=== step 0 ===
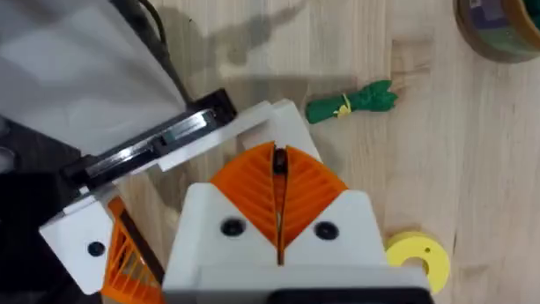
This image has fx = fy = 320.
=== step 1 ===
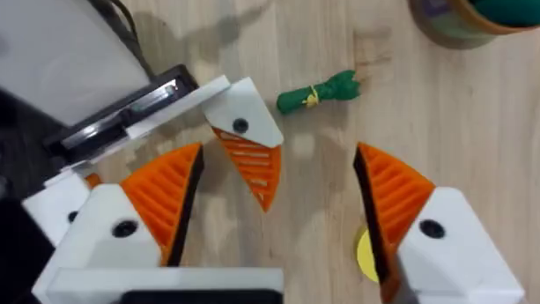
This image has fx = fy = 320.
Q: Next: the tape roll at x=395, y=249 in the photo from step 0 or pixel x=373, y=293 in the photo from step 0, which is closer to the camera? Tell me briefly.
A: Pixel x=373, y=293 in the photo from step 0, it seems.
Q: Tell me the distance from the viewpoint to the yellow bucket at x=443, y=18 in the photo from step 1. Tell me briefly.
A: The camera is 333 millimeters from the yellow bucket at x=443, y=18 in the photo from step 1.
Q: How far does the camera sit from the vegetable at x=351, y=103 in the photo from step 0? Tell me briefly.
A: About 351 millimeters.
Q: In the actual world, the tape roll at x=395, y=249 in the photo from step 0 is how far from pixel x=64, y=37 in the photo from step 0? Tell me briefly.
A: Close to 391 millimeters.
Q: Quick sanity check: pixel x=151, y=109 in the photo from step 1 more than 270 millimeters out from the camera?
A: no
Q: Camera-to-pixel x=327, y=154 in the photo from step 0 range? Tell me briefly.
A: Its depth is about 380 millimeters.
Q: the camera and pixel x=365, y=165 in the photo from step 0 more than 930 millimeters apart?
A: no
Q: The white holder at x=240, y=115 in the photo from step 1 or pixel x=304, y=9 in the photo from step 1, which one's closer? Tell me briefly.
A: The white holder at x=240, y=115 in the photo from step 1, I think.
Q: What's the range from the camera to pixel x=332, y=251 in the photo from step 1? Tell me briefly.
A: Depth: 423 millimeters.
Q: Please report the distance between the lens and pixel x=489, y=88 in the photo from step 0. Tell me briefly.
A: I'd estimate 372 millimeters.
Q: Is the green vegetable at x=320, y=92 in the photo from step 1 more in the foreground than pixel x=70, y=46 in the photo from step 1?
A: no
